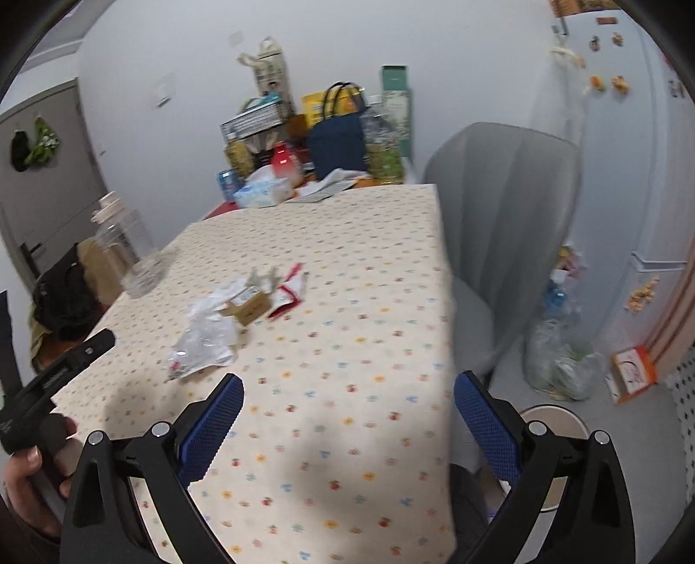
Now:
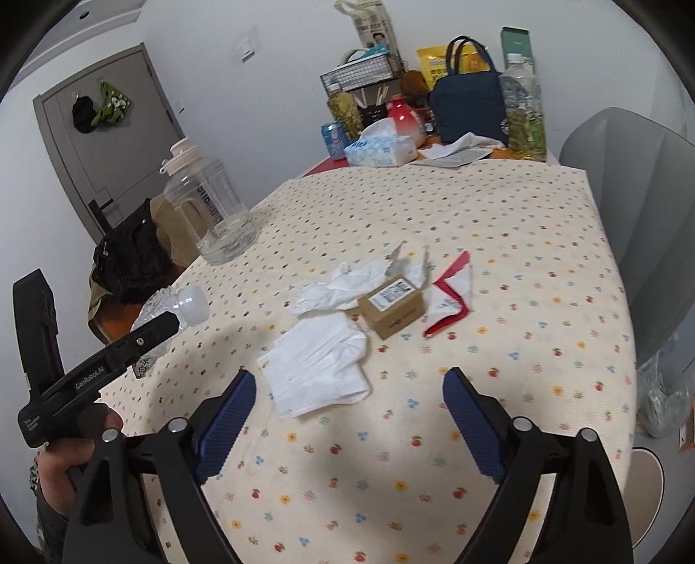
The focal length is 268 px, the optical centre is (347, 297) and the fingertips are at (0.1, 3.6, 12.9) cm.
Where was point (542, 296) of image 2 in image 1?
[357, 284]
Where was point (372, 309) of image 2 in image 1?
[233, 307]
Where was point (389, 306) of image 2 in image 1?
[243, 303]
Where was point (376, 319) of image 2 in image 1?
[235, 313]
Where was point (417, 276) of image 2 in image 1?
[269, 285]
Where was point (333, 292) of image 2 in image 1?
[211, 299]
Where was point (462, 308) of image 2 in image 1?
[294, 299]
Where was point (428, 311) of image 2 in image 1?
[273, 305]
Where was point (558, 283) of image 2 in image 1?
[373, 273]
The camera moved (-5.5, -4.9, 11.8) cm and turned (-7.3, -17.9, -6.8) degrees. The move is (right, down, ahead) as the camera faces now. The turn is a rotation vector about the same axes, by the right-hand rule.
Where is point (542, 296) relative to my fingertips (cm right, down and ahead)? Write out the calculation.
Match in image 1: (357, 284)
Lens distortion: too large to triangulate
Estimated depth ≈ 19.1 cm
Right of the camera ≈ 17.3 cm
Down from the camera ≈ -0.1 cm
Offset = (right, down, depth) - fingertips = (17.3, -0.1, 19.1) - (0.1, 3.6, 12.9) = (17.2, -3.7, 6.2) cm
Between the fingers? no
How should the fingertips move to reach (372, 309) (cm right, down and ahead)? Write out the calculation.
Match in image 1: (233, 307)
Lens distortion: too large to triangulate
Estimated depth ≈ 20.7 cm
Right of the camera = (x - centre x) · depth / focal length = (372 - 347) · 20.7 / 268 = 1.9 cm
Down from the camera = (y - centre y) · depth / focal length = (309 - 297) · 20.7 / 268 = 0.9 cm
Offset = (right, down, depth) - fingertips = (1.9, 0.9, 20.7) - (0.1, 3.6, 12.9) = (1.8, -2.7, 7.8) cm
Between the fingers? no
